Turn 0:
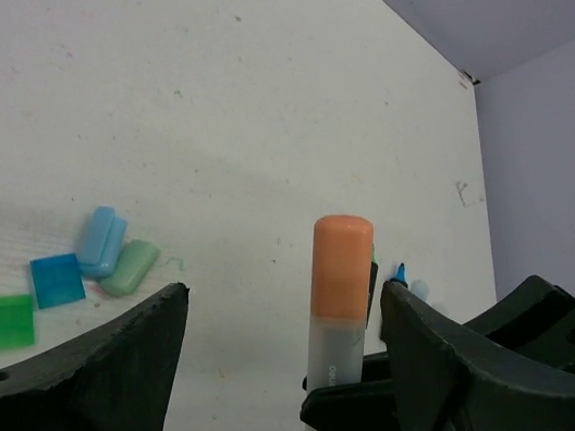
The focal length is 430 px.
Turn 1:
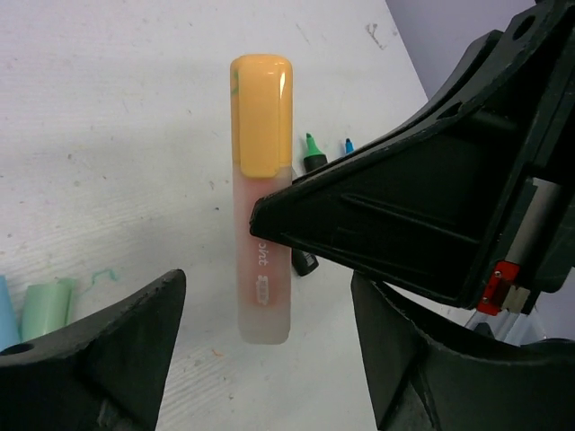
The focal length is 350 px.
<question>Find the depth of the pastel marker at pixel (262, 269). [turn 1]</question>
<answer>137 millimetres.</answer>
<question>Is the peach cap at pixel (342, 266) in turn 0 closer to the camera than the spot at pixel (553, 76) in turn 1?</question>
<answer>No.</answer>
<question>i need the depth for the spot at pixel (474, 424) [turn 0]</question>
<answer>71 millimetres.</answer>
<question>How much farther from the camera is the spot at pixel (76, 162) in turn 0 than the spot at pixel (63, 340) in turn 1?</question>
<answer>229 millimetres.</answer>
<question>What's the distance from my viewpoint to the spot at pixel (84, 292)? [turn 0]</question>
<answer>279 millimetres.</answer>
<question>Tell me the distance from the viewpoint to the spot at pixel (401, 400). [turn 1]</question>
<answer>90 millimetres.</answer>
